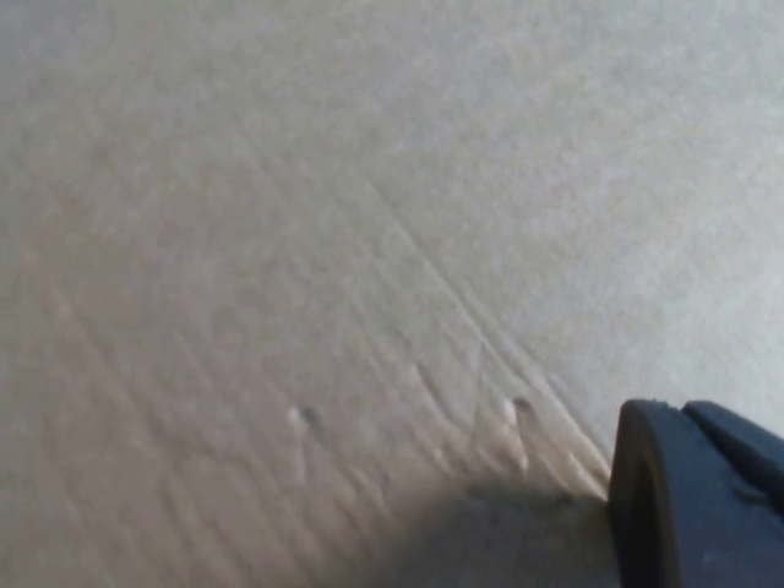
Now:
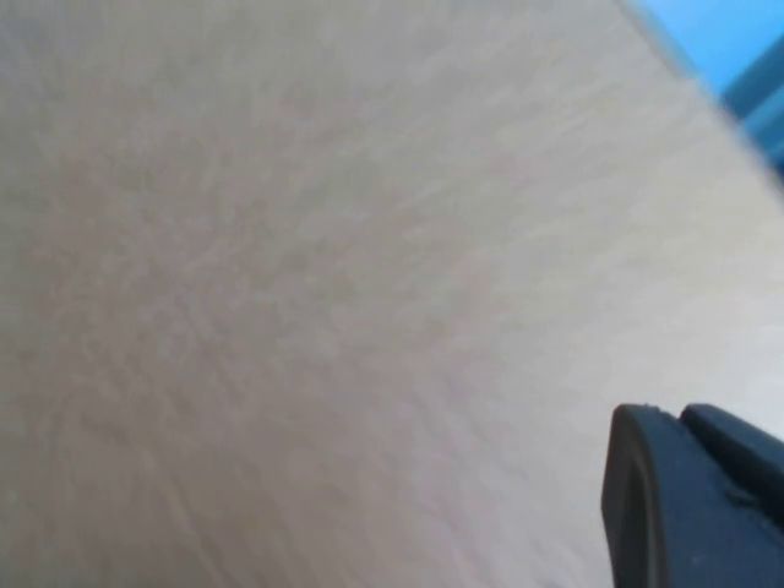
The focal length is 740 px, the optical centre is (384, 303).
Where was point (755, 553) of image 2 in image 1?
on the gripper
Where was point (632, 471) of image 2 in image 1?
on the gripper
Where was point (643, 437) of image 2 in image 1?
on the gripper
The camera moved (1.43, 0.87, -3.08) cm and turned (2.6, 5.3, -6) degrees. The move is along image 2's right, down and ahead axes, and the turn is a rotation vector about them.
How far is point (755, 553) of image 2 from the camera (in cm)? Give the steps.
Match in image 1: it moves with the camera, so can't triangulate
Estimated depth ≈ 7.7 cm
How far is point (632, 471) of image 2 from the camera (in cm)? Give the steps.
Match in image 1: it moves with the camera, so can't triangulate
Estimated depth ≈ 10.2 cm
